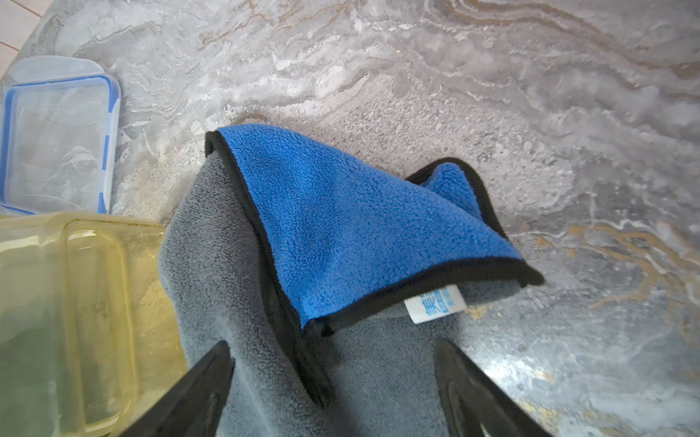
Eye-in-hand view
Which is farther out, the surface at (195, 406) or the surface at (556, 416)? Answer in a sentence.
The surface at (556, 416) is farther.

Need depth of the surface at (507, 322) from the camera. Tell me briefly.
About 134 millimetres.

Could you tell me how far apart the surface at (556, 416) and the surface at (507, 322) really are? Answer in a sentence.
They're about 47 millimetres apart.

What's the camera's distance to the surface at (479, 327)? Tell me briefly.
Estimated at 139 millimetres.

